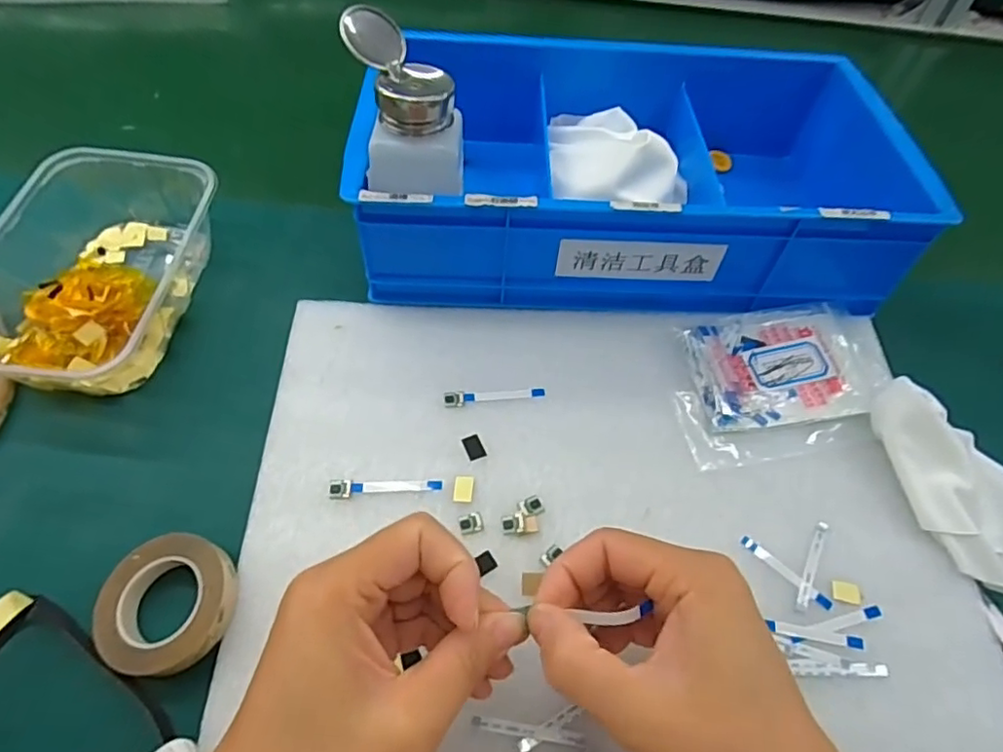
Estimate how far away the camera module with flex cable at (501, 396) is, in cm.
35.2
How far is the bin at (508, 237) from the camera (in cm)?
41.0
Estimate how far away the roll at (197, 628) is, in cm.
28.6
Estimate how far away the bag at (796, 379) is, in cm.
36.4
